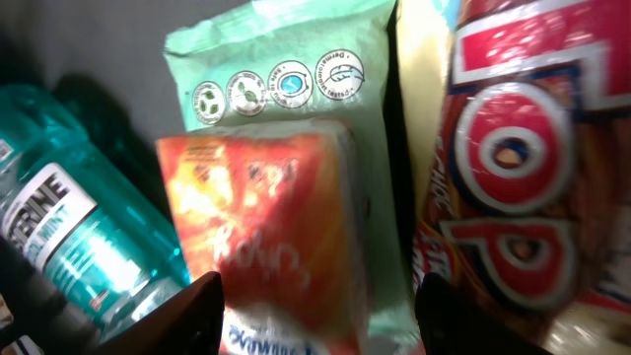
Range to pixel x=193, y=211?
approx. 3.5 in
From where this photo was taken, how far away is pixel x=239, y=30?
approx. 4.2 in
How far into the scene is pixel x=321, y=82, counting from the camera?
approx. 3.8 in
